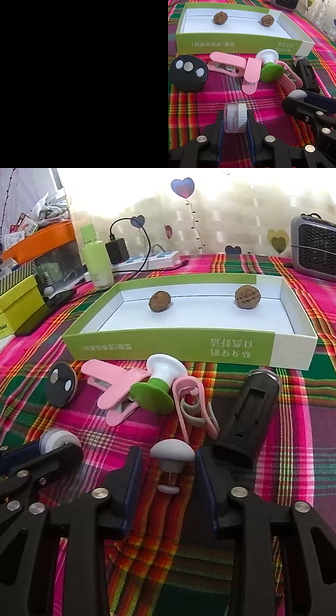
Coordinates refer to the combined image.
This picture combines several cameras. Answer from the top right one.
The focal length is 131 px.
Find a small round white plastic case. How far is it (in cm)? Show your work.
Location: (235, 120)
Endpoints: (223, 118), (247, 118)
Apparent span = 247 - 223 = 24 px
Physical span ~ 2.0 cm
Distance from the camera = focal length * physical span / apparent span = 131 * 2.0 / 24 = 10.9 cm
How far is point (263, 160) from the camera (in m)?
0.064
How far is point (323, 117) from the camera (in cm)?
8.8
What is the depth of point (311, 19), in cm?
66.6
